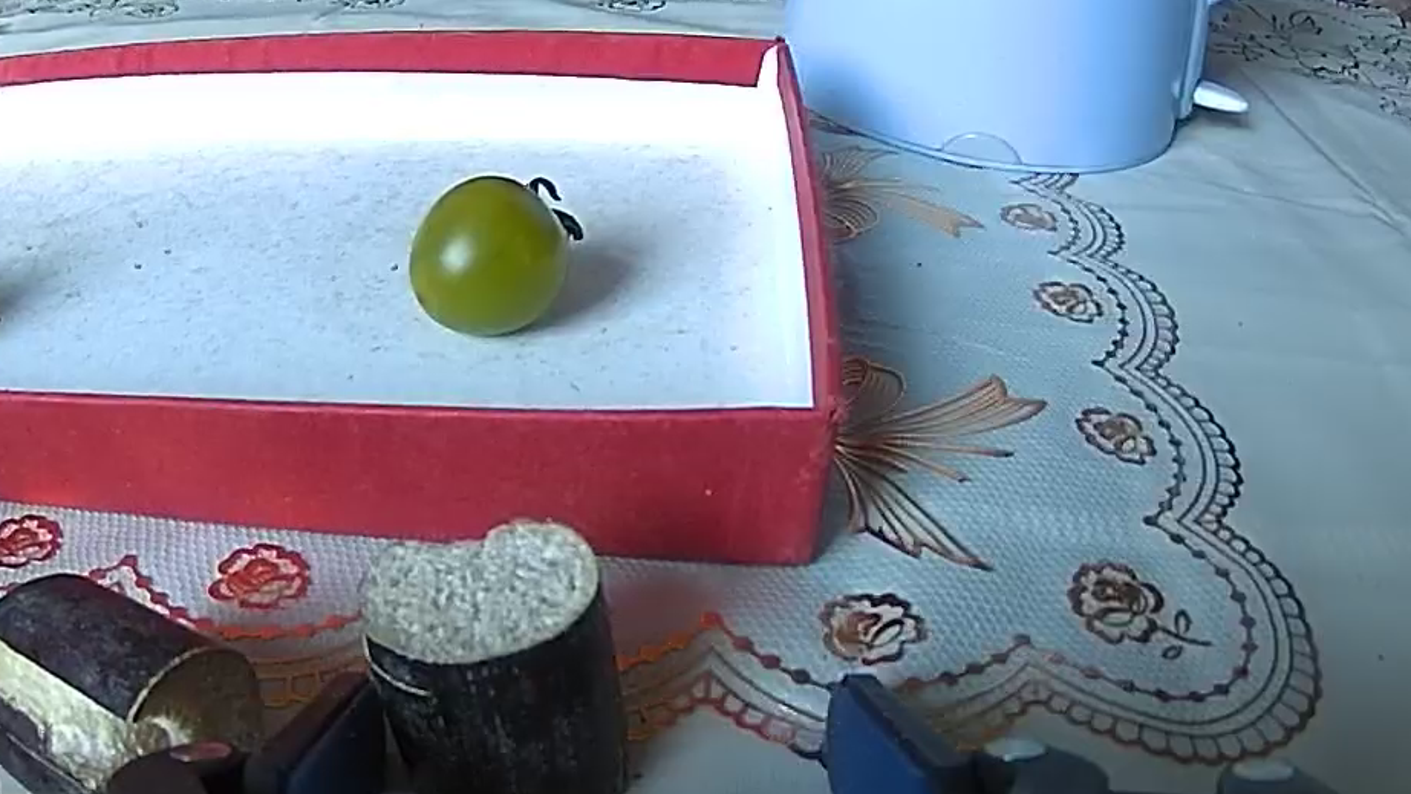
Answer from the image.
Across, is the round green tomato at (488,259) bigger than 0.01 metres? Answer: yes
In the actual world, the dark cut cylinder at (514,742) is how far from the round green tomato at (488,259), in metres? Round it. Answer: about 0.13 metres
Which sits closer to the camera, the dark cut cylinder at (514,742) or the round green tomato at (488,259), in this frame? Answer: the dark cut cylinder
